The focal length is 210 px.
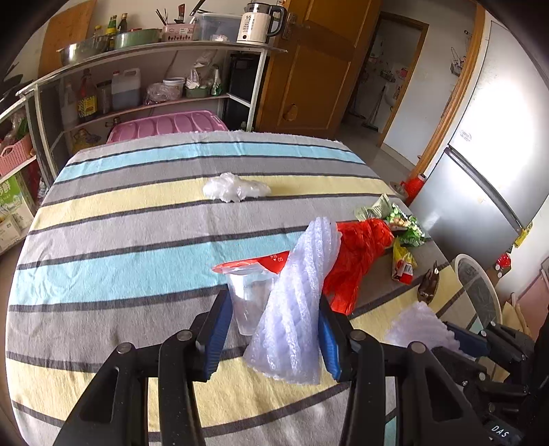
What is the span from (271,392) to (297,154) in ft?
1.130

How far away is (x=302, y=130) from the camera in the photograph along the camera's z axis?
1.356 meters

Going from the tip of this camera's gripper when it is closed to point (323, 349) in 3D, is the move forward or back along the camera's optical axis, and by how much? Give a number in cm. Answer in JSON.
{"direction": "back", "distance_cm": 4.4}

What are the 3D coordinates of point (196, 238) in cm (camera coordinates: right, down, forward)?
(-7.0, -0.1, 18.7)

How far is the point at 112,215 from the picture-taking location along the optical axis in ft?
0.590

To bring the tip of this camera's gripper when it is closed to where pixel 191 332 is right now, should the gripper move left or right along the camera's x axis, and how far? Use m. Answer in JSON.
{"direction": "left", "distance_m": 0.033}

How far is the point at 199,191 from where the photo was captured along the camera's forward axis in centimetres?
22.9

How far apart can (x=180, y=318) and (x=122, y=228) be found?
0.114m

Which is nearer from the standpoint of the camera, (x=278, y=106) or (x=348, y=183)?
(x=348, y=183)

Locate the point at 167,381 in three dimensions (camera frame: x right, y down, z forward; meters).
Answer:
(-0.033, 0.045, 0.050)

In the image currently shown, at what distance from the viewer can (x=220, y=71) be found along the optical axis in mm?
951

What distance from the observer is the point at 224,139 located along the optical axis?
12.99 inches

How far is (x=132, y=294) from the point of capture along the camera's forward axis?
5.41 inches

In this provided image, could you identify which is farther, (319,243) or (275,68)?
(275,68)

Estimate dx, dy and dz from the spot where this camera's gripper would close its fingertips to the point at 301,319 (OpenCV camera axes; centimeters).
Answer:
(1.4, 0.2, -3.7)

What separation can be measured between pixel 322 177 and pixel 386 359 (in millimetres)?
288

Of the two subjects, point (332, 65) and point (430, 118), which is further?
point (430, 118)

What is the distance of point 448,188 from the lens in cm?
60.8

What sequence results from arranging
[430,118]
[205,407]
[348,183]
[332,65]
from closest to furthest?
[205,407], [348,183], [332,65], [430,118]

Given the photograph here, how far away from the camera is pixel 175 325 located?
5.24 inches

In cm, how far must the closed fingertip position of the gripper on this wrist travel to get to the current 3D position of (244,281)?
2.4

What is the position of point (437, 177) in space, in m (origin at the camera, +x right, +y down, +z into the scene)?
(0.679, -0.256, 0.641)

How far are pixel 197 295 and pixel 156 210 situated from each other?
0.354 feet

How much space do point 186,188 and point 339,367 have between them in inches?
9.21

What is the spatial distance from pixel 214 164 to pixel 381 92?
155.74 inches

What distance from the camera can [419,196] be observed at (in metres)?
0.747

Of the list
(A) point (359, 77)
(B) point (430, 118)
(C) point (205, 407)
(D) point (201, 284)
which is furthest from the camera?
(A) point (359, 77)
